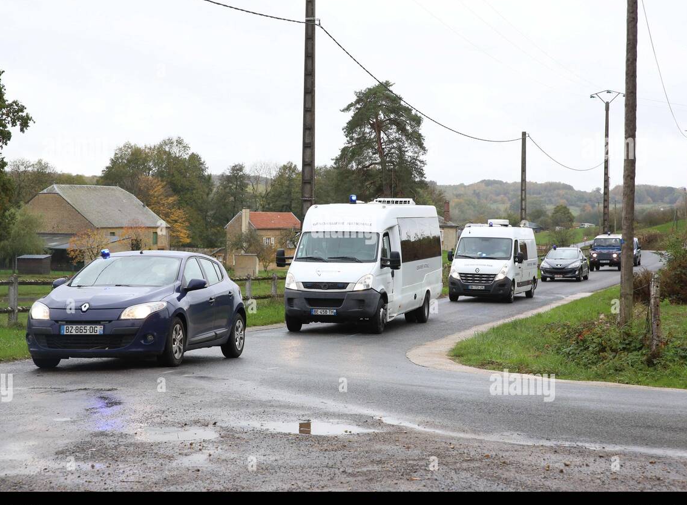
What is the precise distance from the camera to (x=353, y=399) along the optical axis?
10063mm

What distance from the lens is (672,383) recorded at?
40.4 ft

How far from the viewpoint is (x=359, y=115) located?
242 feet

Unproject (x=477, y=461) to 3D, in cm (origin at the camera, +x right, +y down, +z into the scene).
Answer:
(101, 157, 673)

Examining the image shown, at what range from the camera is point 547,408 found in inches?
376

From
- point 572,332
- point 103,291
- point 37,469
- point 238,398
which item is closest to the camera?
point 37,469

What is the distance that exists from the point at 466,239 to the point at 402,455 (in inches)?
978

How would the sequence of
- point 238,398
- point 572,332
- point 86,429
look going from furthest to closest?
point 572,332
point 238,398
point 86,429

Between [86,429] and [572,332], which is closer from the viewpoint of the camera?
[86,429]

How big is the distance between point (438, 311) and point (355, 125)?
4874 centimetres

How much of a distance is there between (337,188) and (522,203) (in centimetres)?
2262

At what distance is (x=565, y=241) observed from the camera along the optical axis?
79.8m

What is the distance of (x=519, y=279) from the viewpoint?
31229mm

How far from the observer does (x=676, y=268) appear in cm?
2667

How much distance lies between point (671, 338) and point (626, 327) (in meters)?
0.70

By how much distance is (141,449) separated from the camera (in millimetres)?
6990

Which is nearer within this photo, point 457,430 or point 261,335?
point 457,430

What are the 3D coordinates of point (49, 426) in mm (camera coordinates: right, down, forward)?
(-2607, 1545, 7967)

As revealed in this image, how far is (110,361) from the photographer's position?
13.5 metres

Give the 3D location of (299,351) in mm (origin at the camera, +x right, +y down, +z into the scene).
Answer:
(-778, 1747, 15829)

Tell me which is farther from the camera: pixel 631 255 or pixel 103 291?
pixel 631 255

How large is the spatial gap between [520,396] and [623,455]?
11.5 ft
